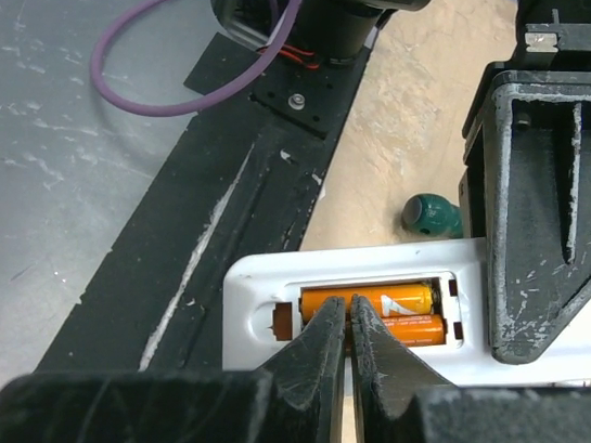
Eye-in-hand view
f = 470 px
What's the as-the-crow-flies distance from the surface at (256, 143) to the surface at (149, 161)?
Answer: Looks like 79 millimeters.
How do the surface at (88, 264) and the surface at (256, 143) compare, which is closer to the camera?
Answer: Looks like the surface at (88, 264).
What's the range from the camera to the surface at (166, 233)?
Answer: Approximately 314 millimeters.
